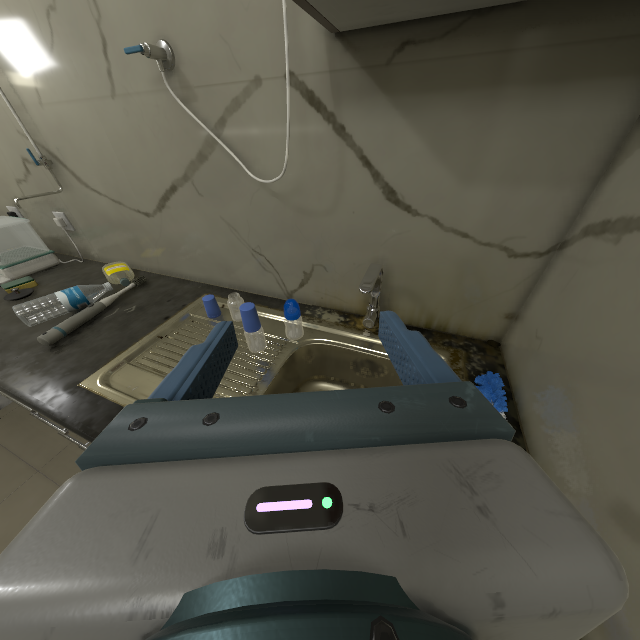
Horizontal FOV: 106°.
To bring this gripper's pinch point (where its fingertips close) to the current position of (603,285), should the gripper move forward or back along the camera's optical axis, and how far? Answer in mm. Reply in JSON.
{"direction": "forward", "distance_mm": 216}

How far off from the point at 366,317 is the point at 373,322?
26 mm

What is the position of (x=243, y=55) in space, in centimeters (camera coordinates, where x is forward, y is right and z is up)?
(52.5, -16.8, 58.2)

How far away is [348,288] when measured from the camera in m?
0.782

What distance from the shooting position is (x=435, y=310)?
0.715m

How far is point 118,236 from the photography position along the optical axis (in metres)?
1.069

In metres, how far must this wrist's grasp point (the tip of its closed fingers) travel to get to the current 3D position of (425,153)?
0.552

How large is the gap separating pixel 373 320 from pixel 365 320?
2.3cm

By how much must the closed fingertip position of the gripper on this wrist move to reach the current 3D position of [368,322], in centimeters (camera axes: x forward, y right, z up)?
(54.7, 15.3, -0.1)

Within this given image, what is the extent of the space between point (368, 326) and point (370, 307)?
0.070 meters

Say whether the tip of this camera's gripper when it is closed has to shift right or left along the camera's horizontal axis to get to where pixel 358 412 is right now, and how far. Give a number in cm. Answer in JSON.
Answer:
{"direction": "right", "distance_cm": 1.9}

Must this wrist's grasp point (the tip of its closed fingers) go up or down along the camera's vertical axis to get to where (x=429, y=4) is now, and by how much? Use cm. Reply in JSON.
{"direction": "up", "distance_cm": 48.4}

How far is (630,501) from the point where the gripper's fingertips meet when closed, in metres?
0.433

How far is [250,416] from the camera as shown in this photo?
68 mm

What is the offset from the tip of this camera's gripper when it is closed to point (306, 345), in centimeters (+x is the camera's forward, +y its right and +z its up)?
(57.7, -3.4, -7.3)

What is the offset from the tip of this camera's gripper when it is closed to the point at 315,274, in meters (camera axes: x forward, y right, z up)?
(0.634, -0.007, 0.158)

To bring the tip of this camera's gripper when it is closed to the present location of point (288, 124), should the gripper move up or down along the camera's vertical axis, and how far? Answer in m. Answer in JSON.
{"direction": "up", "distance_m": 0.418}

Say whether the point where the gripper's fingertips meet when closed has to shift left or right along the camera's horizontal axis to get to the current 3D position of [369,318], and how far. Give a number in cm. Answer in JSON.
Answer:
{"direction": "right", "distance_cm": 15.5}

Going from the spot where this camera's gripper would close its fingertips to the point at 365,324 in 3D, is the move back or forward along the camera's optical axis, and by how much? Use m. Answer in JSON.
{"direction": "forward", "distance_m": 0.556}

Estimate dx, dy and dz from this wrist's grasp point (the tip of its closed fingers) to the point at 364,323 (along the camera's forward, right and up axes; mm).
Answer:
(555, 143, -4)
